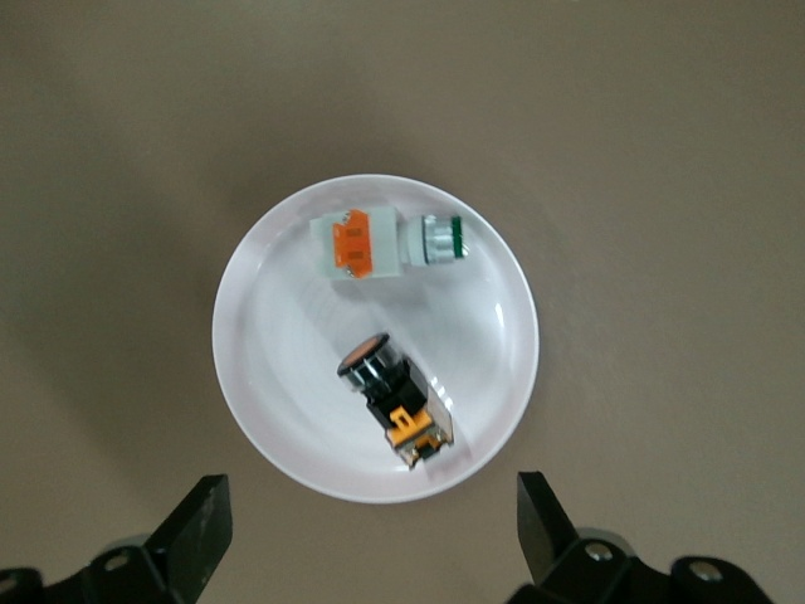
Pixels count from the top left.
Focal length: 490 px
<question>Say how far the tool tip is from the white plate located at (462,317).
Options: 13 centimeters | 6 centimeters</question>
<answer>13 centimeters</answer>
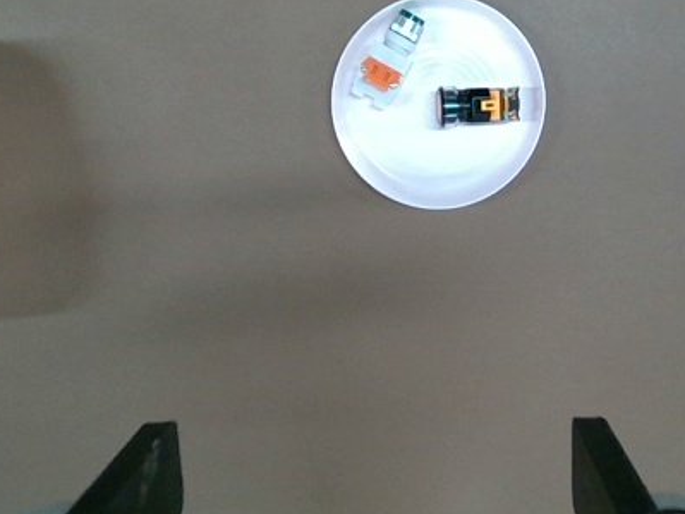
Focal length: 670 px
<question>Say how far the tool tip is from the white plate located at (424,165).
Options: 62 centimeters | 44 centimeters | 87 centimeters</question>
<answer>44 centimeters</answer>
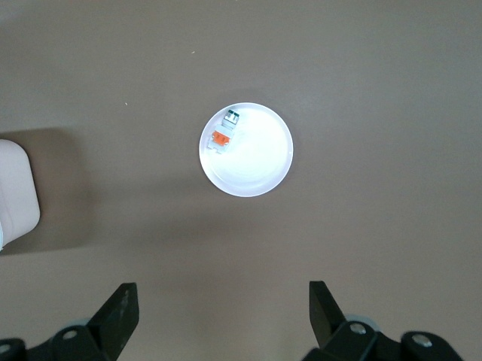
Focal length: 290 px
<question>Say how far the tool tip is from the white plate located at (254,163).
Options: 90 centimeters | 44 centimeters</question>
<answer>44 centimeters</answer>
